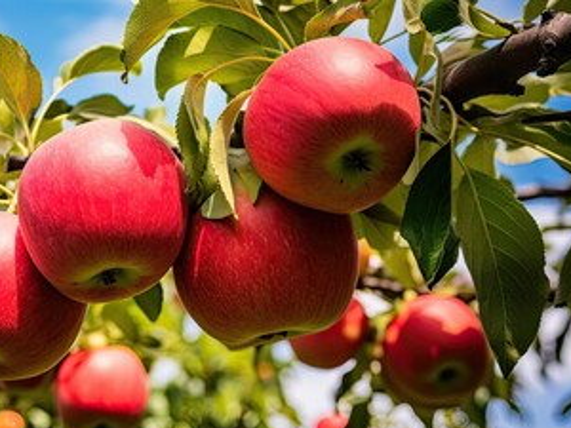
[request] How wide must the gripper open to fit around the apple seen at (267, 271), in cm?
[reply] Around 7.7 centimeters.
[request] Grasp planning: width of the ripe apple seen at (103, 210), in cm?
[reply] Around 7.6 centimeters.
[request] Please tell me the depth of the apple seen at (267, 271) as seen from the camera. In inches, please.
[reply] Around 23.7 inches.
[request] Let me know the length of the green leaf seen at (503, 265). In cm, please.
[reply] Around 8.1 centimeters.
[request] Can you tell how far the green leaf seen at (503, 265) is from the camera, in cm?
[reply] Around 61.3 centimeters.
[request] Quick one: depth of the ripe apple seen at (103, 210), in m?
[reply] Around 0.593 meters.
